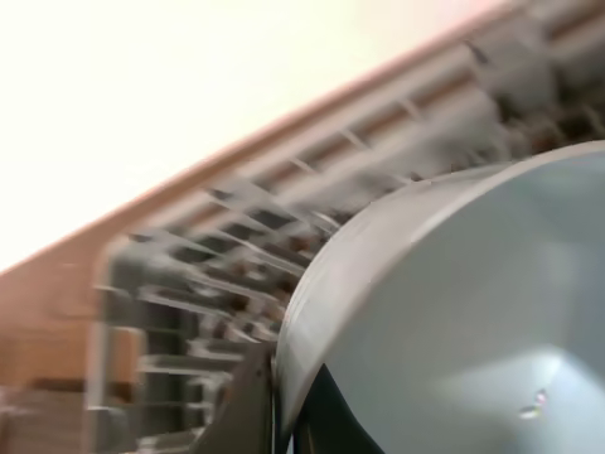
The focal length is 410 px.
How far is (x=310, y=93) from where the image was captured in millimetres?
390

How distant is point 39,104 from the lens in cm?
36.5

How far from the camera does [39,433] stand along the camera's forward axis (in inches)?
19.60

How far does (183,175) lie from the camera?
0.491m

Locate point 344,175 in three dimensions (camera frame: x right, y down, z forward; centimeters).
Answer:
(3.0, -3.6, 29.2)

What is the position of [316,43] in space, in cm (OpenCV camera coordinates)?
(1.2, -15.2, 33.7)

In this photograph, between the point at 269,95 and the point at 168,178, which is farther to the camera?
the point at 168,178

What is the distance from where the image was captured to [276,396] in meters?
0.069

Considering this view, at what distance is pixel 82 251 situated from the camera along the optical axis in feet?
1.876

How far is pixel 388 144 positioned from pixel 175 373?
0.246m

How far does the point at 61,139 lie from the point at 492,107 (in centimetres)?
40.1

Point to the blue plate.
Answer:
[492, 290]

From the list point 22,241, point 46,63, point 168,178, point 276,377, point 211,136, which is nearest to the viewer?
point 276,377

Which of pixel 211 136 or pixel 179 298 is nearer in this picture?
pixel 179 298

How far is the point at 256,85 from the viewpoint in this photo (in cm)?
37.3

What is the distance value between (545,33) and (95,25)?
0.988ft

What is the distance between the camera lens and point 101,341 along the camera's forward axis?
32.1 centimetres

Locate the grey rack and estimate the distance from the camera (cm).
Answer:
[202, 252], 38.1 cm

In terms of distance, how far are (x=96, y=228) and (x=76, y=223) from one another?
0.037 metres
